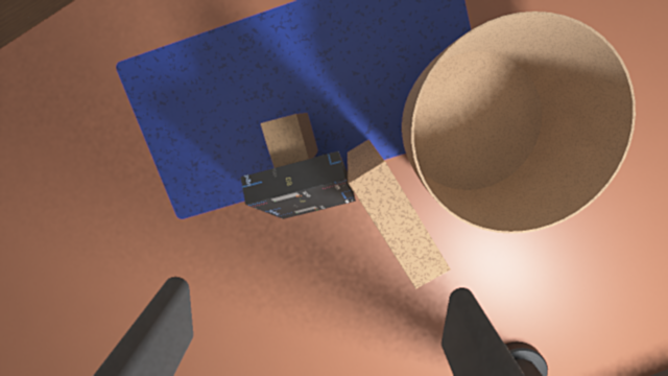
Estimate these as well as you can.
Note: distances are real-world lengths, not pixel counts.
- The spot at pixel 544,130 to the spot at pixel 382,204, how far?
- Approximately 12.9 inches.
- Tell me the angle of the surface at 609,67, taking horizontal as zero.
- Approximately 89°.
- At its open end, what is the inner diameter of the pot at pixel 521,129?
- Approximately 8.6 inches.
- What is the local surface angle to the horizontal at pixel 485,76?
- Approximately 0°.
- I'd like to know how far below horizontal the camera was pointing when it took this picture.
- Approximately 77°.
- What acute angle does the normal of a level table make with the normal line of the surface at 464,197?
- Approximately 83°.
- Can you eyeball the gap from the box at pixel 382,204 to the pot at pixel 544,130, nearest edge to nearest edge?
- Approximately 0.9 inches.
